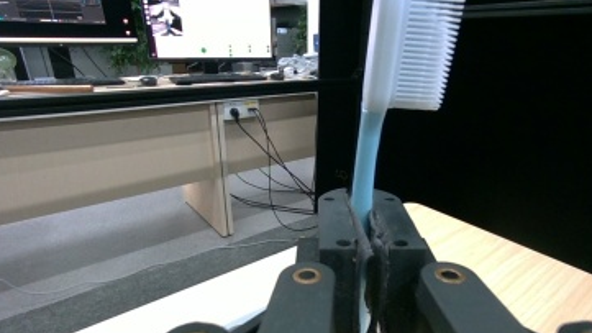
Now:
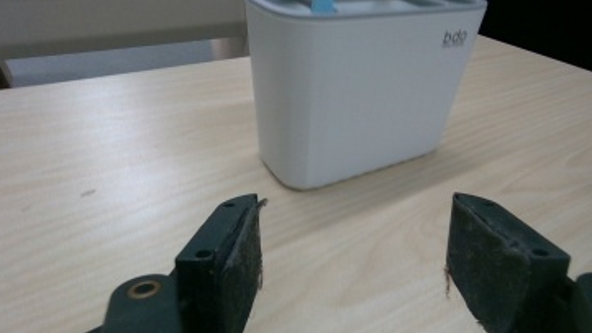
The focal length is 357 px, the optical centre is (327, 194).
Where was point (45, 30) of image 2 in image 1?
[12, 200]
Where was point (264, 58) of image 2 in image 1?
out of view
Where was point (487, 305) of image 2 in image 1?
on the gripper
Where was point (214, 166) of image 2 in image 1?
out of view
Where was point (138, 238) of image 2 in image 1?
out of view
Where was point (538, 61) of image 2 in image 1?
[483, 240]
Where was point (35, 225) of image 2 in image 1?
out of view
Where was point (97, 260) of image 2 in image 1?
out of view
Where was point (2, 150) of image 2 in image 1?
out of view
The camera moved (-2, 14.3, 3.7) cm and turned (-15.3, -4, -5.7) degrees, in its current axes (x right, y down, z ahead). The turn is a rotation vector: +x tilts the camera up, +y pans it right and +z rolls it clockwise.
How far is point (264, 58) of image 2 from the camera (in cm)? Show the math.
Same point in image 1: out of view, so can't triangulate
Depth by eye ≈ 20.1 cm
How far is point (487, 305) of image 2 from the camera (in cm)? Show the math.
Same point in image 1: it moves with the camera, so can't triangulate
Depth by eye ≈ 8.3 cm
